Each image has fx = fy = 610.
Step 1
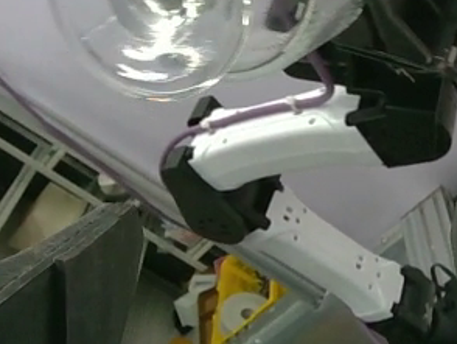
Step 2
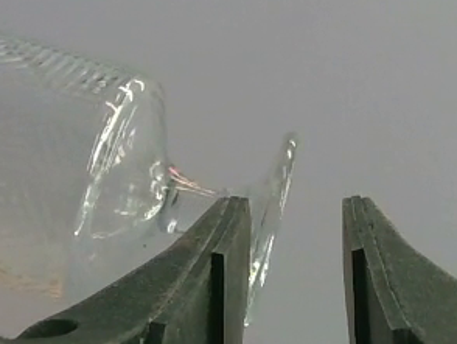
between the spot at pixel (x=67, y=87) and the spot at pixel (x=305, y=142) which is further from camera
The spot at pixel (x=305, y=142).
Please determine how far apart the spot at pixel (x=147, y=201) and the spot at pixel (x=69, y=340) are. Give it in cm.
10.3 cm.
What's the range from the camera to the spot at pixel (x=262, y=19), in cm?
63.5 cm.
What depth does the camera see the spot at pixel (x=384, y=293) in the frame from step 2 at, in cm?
8.5 cm.
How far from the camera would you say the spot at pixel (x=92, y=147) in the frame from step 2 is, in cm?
16.0 cm.
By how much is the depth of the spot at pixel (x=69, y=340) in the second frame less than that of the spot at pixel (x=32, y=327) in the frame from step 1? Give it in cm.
2.6 cm.
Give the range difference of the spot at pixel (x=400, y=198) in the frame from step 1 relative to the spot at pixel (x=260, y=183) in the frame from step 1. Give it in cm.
38.9 cm.
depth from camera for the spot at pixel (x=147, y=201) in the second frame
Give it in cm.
17.4 cm.
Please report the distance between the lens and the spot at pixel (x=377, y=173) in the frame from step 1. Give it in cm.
97.5 cm.
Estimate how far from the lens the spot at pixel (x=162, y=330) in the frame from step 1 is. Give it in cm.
292.0 cm.
